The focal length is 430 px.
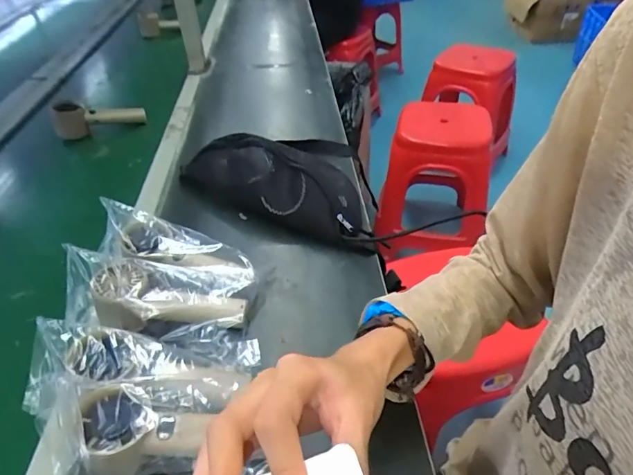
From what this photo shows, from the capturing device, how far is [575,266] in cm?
29.2

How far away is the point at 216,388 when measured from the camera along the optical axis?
372 mm

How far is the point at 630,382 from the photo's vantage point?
0.665ft

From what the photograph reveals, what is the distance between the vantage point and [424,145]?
1355 mm

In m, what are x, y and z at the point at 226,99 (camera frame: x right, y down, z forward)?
(-0.205, -0.313, 0.977)

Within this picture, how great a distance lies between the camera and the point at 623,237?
224 mm

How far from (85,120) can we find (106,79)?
0.370 meters

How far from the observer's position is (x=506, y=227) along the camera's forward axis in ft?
1.201

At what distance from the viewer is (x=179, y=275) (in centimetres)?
47.0

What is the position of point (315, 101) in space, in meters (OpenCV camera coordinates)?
(-0.002, -0.304, 0.964)

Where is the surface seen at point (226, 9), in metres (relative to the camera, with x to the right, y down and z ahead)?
(-0.309, -0.780, 1.474)

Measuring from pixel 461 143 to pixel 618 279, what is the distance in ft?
3.958

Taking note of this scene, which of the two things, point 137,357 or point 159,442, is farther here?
point 137,357

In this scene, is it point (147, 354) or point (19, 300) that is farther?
point (19, 300)

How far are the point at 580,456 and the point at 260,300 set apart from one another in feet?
1.116

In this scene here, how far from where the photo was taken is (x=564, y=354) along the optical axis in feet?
0.824

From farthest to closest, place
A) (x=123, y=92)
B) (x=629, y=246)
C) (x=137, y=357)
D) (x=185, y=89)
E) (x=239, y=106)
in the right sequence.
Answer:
(x=123, y=92) > (x=239, y=106) > (x=185, y=89) > (x=137, y=357) > (x=629, y=246)

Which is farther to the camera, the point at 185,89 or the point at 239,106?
the point at 239,106

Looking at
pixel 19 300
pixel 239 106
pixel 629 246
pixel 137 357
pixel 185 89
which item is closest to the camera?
pixel 629 246

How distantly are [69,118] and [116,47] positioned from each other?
13.07 inches

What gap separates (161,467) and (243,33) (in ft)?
4.536

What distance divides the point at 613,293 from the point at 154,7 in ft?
5.133

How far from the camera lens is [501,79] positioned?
1762 millimetres
